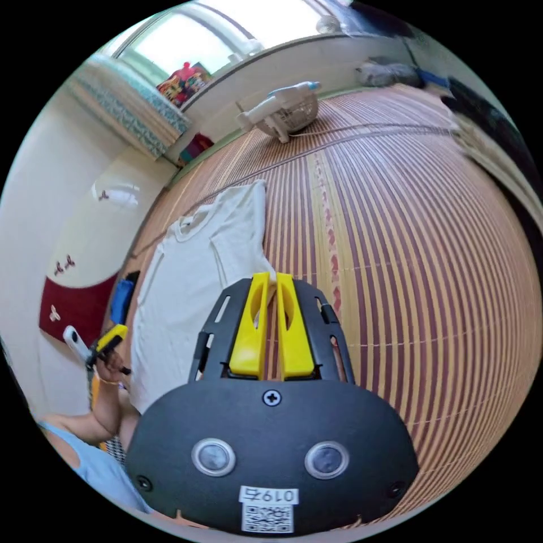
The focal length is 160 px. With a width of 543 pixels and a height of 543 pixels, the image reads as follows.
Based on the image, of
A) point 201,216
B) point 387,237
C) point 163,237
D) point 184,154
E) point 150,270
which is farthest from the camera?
point 184,154

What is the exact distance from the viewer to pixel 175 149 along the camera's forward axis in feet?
5.252

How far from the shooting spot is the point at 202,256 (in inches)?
18.30

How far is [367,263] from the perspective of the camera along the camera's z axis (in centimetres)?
21.7

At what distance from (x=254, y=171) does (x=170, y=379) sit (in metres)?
0.801

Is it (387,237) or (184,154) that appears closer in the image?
(387,237)

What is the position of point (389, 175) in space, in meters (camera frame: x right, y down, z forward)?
(0.253, -0.213, 0.248)

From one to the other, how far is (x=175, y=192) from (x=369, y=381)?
1.965 meters

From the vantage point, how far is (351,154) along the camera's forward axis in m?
0.330

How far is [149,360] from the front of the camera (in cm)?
45.5

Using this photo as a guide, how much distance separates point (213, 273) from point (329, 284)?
0.295 m

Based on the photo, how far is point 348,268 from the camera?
232mm

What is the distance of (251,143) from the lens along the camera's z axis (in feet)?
2.739

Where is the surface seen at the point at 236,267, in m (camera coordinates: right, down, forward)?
(-0.081, -0.016, 0.348)

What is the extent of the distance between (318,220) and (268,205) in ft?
0.543

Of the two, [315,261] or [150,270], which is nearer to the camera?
[315,261]

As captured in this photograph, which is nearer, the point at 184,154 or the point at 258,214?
the point at 258,214

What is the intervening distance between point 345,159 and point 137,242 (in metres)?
1.987

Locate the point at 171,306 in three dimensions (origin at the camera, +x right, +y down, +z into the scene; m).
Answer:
(-0.345, 0.108, 0.469)

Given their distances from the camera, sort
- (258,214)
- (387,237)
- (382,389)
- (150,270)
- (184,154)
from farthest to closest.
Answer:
(184,154) > (150,270) > (258,214) > (387,237) > (382,389)

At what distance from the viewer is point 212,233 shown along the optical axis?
45.8 centimetres

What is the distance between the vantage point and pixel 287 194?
1.256ft

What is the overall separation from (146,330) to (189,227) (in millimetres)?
476
